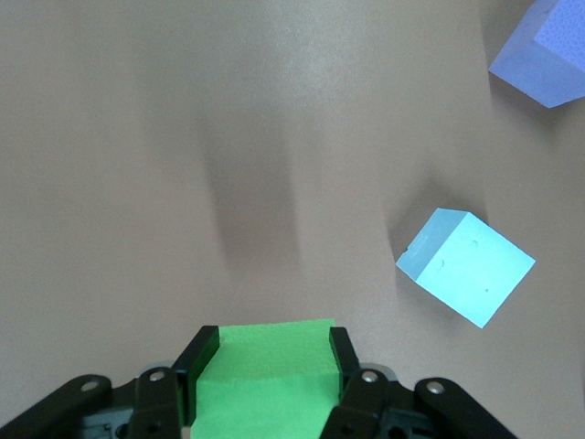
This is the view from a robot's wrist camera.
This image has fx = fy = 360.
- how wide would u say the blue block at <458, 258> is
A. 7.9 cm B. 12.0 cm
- A
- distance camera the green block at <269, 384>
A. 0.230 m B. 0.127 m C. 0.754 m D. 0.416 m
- B
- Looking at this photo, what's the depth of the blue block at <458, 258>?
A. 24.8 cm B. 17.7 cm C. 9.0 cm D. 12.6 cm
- A
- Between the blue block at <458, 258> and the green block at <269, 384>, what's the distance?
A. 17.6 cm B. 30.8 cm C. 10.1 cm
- A
